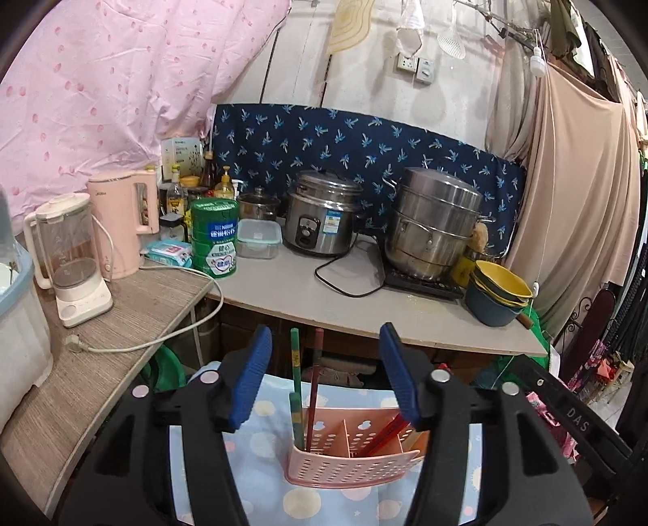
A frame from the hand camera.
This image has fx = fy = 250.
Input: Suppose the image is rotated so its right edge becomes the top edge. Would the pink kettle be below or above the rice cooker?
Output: below
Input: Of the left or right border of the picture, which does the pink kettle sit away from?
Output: right
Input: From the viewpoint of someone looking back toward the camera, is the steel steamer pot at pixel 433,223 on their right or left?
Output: left
